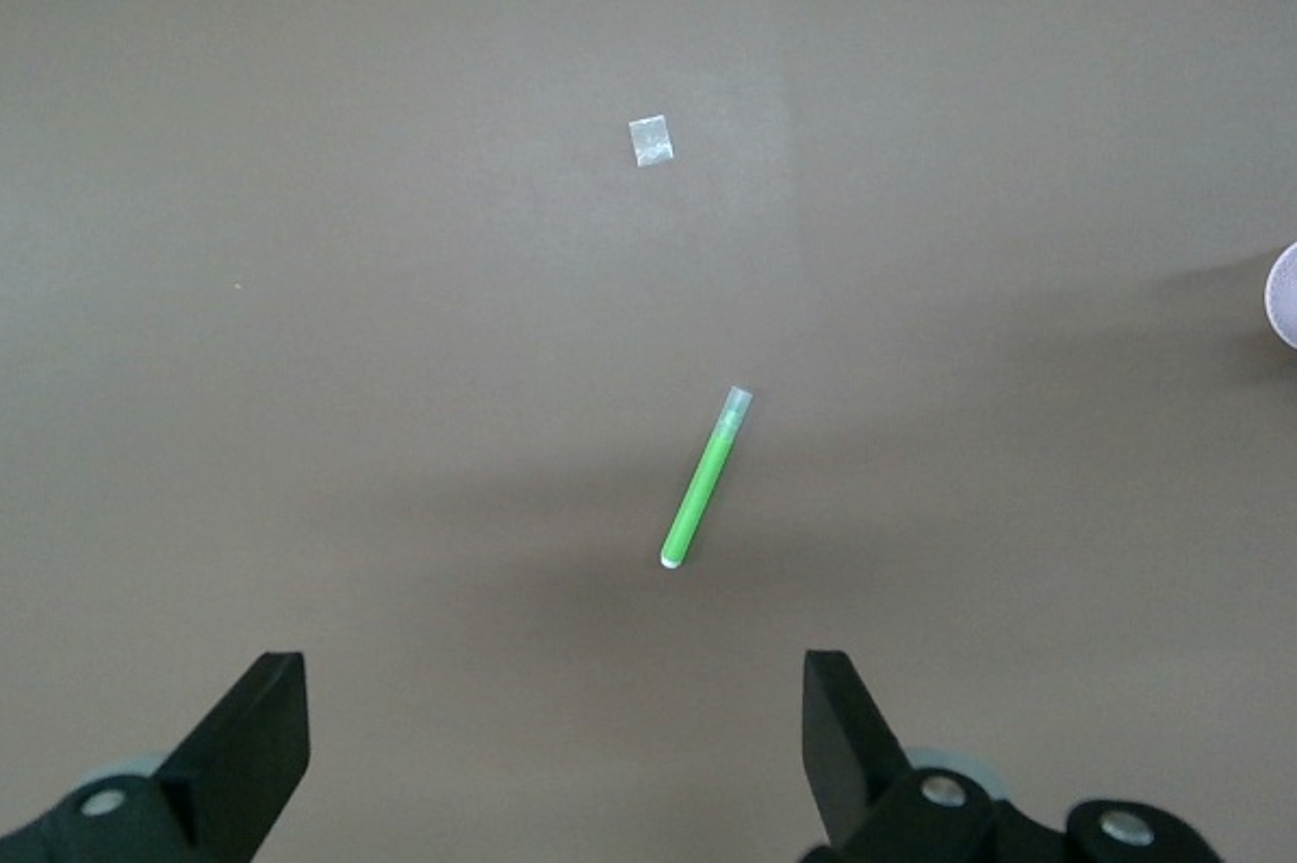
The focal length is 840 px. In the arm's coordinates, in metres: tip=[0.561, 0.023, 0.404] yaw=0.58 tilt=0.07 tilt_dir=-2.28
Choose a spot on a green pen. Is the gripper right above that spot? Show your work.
Green pen: pixel (705, 480)
Where the gripper would land: (638, 377)
Gap right in the image ≈ 0.044 m
Gap up in the image ≈ -0.070 m
Image right, in the arm's axes = (cos(yaw), sin(yaw)) = (cos(0.58), sin(0.58)) = (0.836, 0.548)
Image up, in the arm's axes = (-sin(yaw), cos(yaw)) = (-0.548, 0.836)
Move = gap right × image right + gap up × image up = 0.044 × (0.836, 0.548) + (-0.070) × (-0.548, 0.836) = (0.075, -0.034) m
Goal = tip + move = (0.561, 0.023) + (0.075, -0.034) = (0.636, -0.011) m
Distance to move = √(0.075² + (-0.034)²) = 0.082 m
Lined up (within 0.02 m)? 0.082 ≥ 0.02, so no
